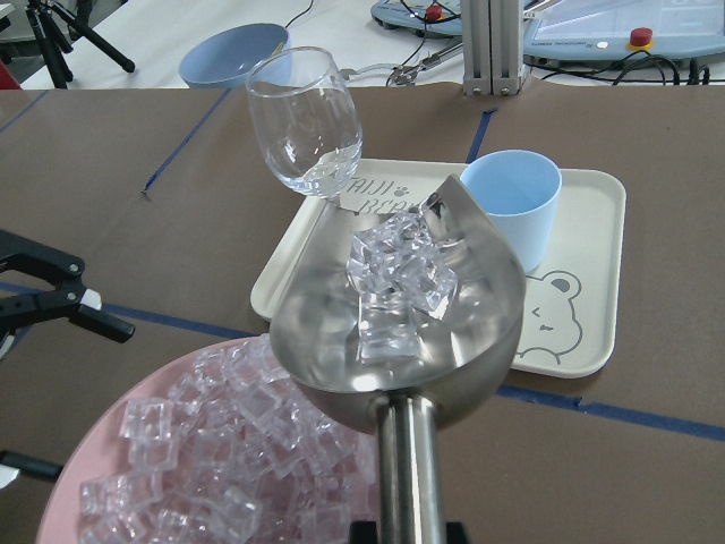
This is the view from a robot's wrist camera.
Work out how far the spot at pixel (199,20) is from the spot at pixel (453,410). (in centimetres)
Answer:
142.5
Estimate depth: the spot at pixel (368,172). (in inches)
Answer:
23.2
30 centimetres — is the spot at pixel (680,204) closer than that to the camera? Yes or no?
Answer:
no
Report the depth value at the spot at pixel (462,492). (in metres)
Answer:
0.347
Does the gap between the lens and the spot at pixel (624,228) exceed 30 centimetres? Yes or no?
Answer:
yes
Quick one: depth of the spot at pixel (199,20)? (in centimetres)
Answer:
132.7
